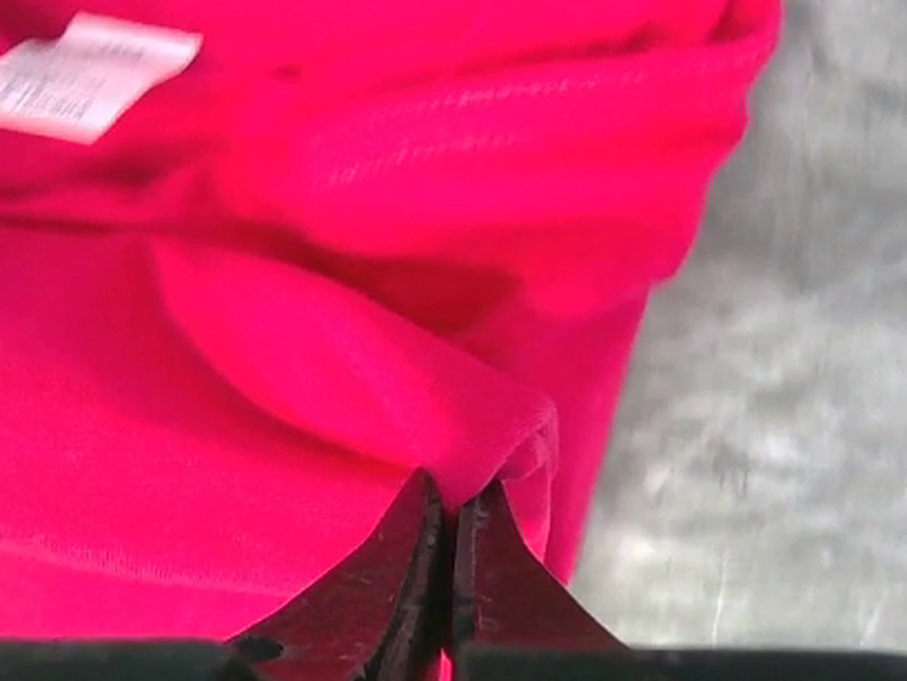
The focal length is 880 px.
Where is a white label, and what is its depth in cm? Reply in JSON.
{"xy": [67, 85], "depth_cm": 16.6}
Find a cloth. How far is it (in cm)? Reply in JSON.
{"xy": [107, 384], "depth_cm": 15.5}
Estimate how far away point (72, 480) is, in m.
0.155
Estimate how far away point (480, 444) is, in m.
0.131
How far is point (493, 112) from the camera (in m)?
0.152
